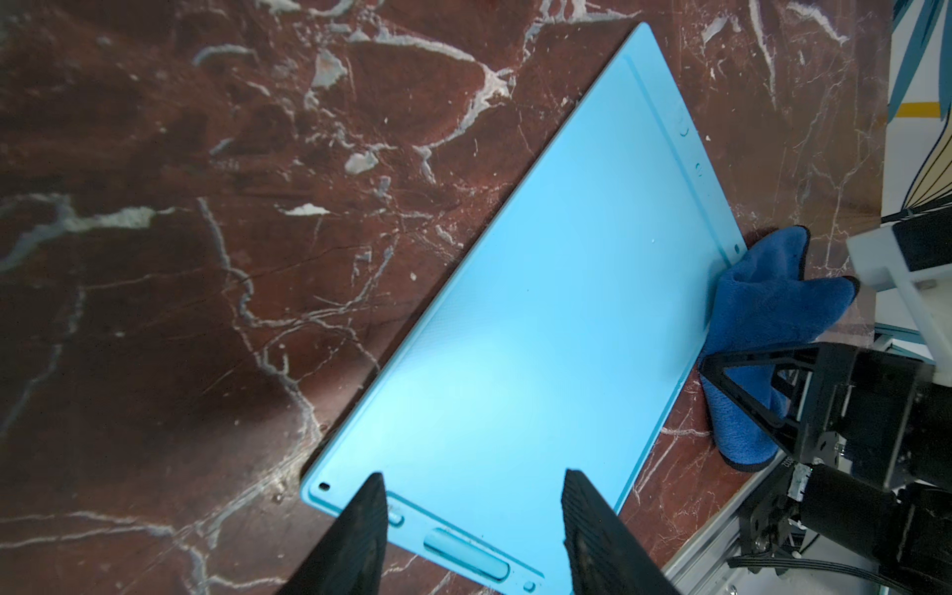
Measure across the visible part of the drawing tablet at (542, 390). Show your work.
Actual size ≈ 28.8 cm
Opposite edges: (420, 555), (711, 163)
Apparent size = √((711 - 420)² + (555 - 163)²) = 488 px
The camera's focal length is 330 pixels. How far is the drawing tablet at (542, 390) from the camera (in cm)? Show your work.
Distance from the camera = focal length · actual size / apparent size = 330 · 28.8 / 488 = 19.5 cm
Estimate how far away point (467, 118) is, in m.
0.153
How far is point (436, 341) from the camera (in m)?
0.155
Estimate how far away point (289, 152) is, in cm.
12.2
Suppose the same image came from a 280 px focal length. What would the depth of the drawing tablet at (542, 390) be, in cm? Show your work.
Distance from the camera = focal length · actual size / apparent size = 280 · 28.8 / 488 = 16.5 cm
